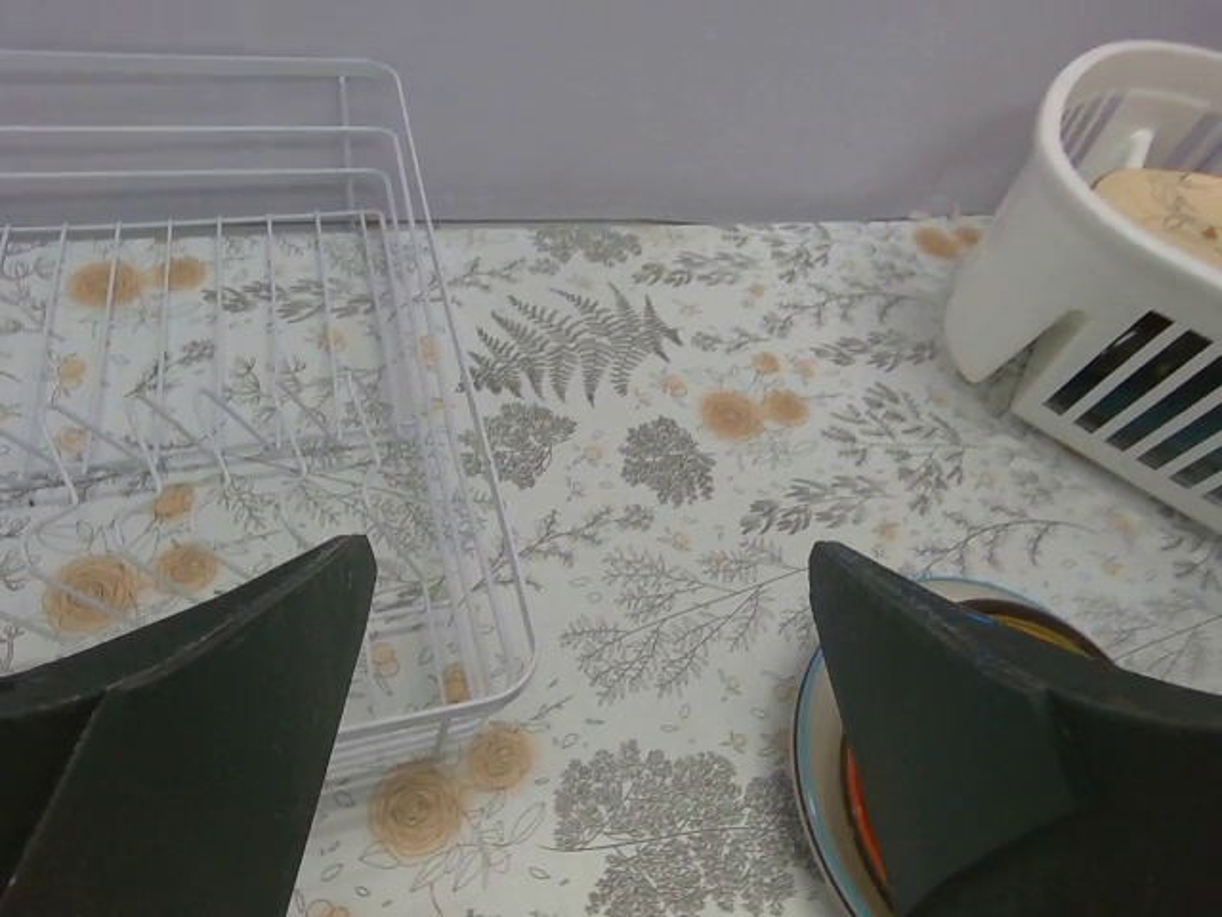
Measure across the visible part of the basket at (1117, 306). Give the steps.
True size ≈ 26.0 cm
Edge pixels: (1083, 56), (1083, 453)
Size in pixels = 453 - 56 = 397 px
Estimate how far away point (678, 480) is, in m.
0.442
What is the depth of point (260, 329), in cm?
44.5
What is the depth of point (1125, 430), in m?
0.471
